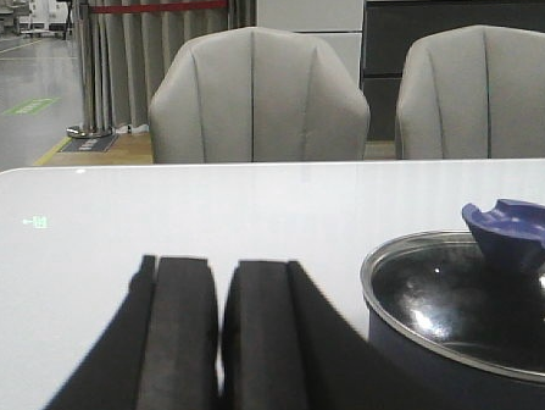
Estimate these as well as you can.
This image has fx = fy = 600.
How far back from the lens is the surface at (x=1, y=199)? approx. 76 cm
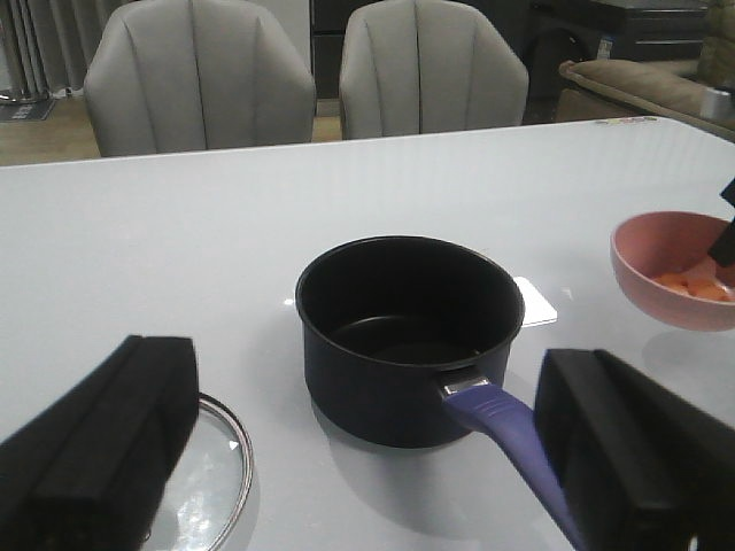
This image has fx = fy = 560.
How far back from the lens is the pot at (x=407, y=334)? approx. 51 cm
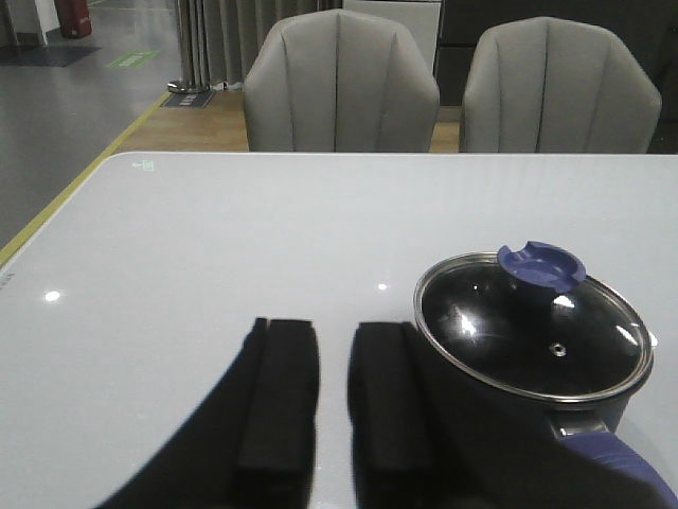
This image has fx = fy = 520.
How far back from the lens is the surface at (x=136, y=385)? approx. 45 cm
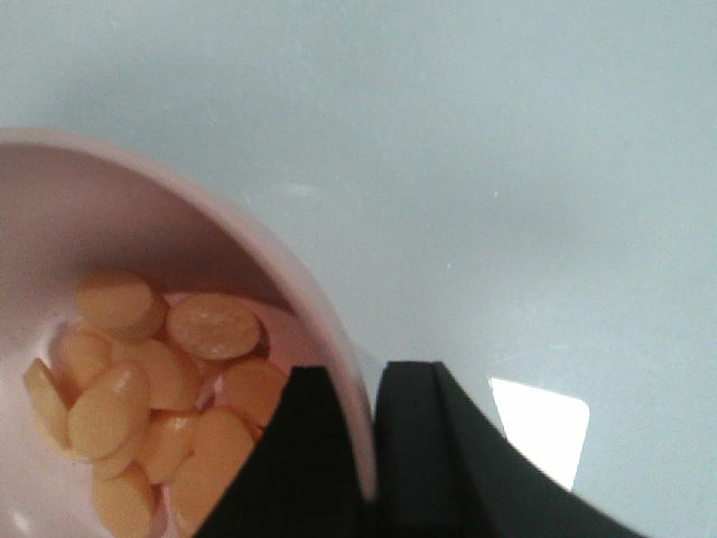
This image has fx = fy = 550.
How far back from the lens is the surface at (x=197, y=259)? approx. 15 cm
